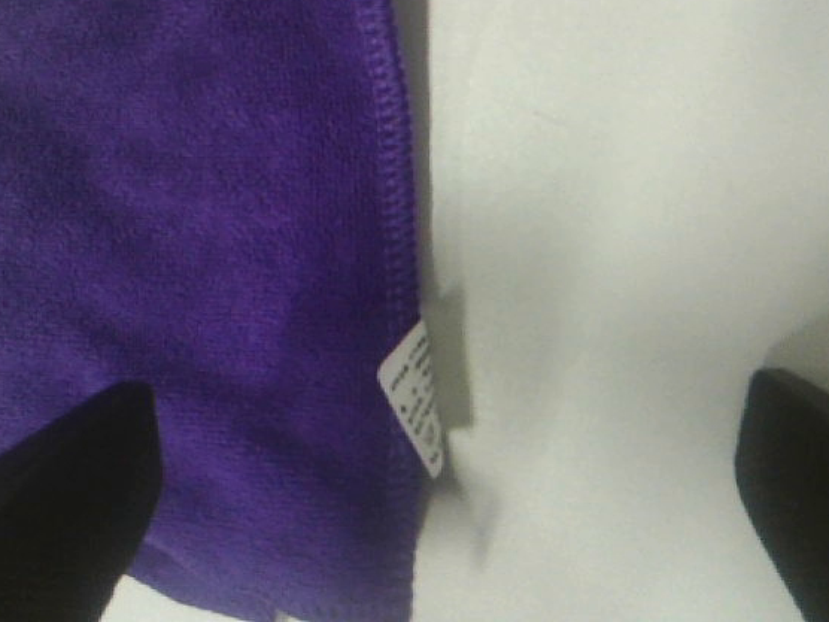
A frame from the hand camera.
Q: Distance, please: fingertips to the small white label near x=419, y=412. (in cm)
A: Distance from the claw tips to the small white label near x=419, y=412 is estimated at 0.6 cm.
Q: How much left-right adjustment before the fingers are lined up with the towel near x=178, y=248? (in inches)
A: With respect to the gripper tips, the lateral displacement of the towel near x=178, y=248 is 1.9 in left.
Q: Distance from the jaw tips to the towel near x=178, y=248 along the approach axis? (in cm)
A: The axial distance from the jaws to the towel near x=178, y=248 is 2.9 cm.
